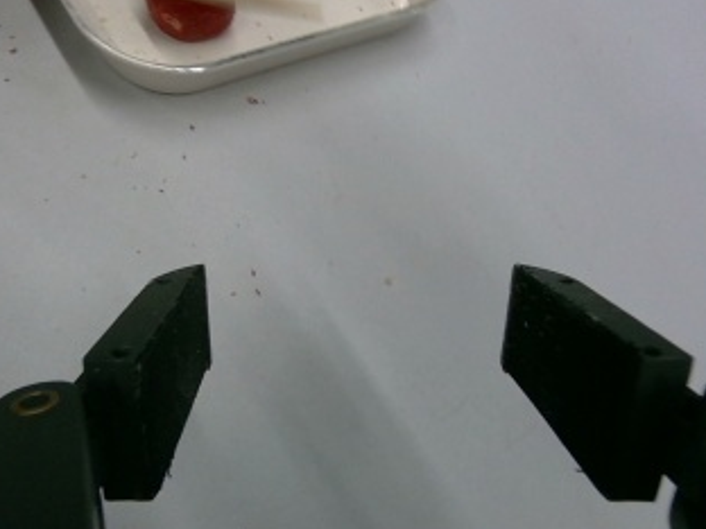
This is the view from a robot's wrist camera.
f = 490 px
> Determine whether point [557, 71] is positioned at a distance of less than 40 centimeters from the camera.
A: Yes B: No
A
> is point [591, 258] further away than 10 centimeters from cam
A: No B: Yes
B
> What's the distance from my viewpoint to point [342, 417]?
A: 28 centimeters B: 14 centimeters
B
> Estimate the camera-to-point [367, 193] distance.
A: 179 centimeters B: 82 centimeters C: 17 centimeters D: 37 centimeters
C
